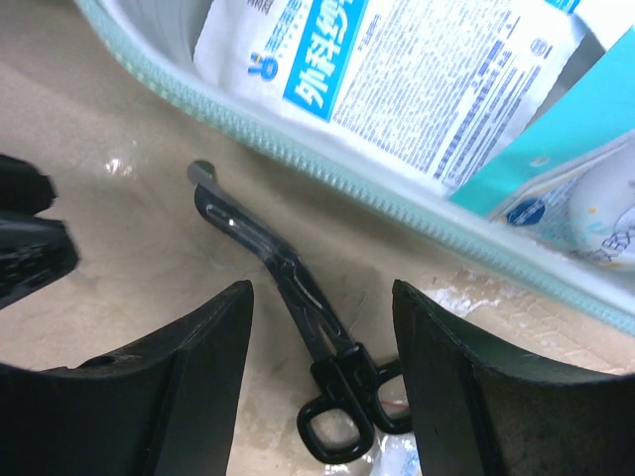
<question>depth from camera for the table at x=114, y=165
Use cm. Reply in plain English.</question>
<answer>Looking through the camera, the table at x=114, y=165 is about 15.8 cm away.</answer>
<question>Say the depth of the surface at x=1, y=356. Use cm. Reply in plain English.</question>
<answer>The surface at x=1, y=356 appears at a camera distance of 17.0 cm.</answer>
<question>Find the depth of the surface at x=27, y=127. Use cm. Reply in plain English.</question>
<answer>Seen from the camera, the surface at x=27, y=127 lies at a depth of 15.5 cm.</answer>
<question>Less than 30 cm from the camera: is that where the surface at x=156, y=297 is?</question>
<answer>Yes</answer>
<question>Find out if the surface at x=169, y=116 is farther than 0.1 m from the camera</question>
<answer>Yes</answer>
